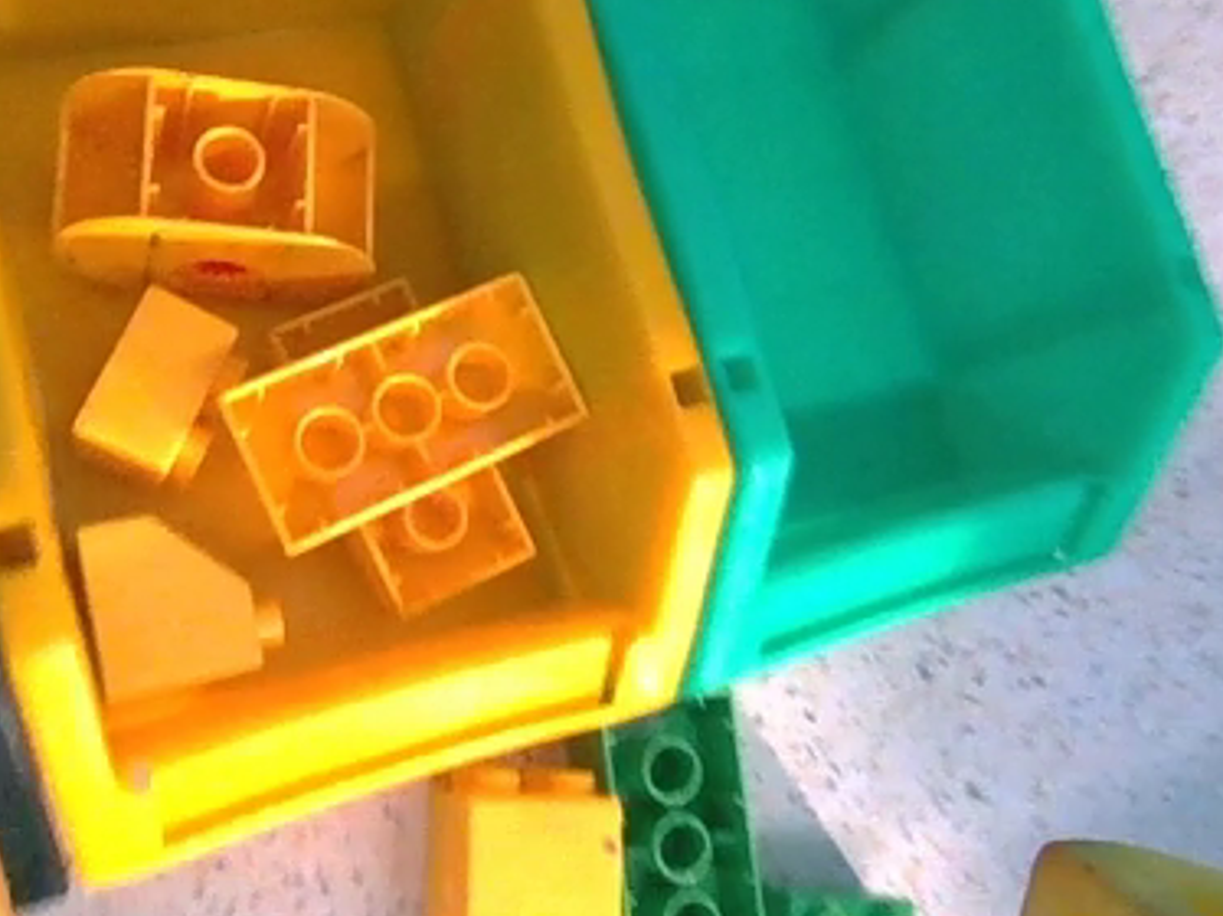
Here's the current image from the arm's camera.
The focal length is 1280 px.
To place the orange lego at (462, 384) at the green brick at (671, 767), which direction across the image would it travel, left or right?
right

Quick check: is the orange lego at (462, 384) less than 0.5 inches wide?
no

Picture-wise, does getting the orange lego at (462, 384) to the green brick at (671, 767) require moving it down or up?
down

